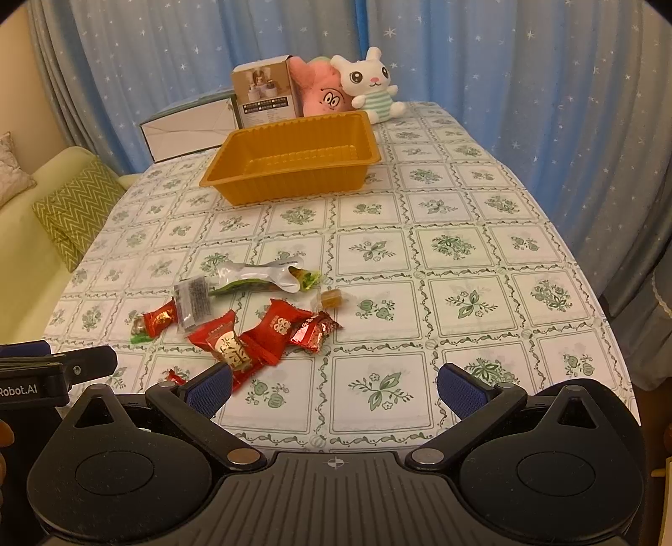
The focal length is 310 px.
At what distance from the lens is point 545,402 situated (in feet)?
0.236

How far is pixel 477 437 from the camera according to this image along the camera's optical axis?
0.060 meters

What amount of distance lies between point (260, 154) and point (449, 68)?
0.629 meters

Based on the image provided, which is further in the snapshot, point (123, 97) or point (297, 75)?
point (123, 97)

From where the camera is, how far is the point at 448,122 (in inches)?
24.89

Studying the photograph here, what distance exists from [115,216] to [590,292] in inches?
33.08

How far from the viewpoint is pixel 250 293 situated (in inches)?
13.99

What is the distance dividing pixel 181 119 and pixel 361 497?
2.745 ft

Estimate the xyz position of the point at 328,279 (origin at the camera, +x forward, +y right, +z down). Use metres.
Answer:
(0.353, -0.008, -0.012)

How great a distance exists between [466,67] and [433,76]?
112 mm

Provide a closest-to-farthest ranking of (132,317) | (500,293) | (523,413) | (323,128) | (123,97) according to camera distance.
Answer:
(523,413) < (500,293) < (132,317) < (323,128) < (123,97)

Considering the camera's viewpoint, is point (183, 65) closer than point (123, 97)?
Yes

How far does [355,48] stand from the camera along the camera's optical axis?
0.679 m

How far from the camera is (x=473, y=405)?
95 millimetres

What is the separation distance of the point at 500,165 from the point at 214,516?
612 mm

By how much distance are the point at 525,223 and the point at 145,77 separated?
4.530ft

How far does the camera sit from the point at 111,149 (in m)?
1.168

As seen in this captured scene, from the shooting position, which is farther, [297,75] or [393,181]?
[297,75]

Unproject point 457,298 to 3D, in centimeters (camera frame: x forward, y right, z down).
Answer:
(31.3, 12.8, 0.8)

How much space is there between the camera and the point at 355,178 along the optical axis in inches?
17.49

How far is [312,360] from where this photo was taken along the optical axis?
0.290 meters

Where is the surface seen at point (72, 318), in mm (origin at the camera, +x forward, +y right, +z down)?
(368, -419, 45)

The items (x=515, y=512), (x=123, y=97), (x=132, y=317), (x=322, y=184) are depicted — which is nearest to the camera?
(x=515, y=512)
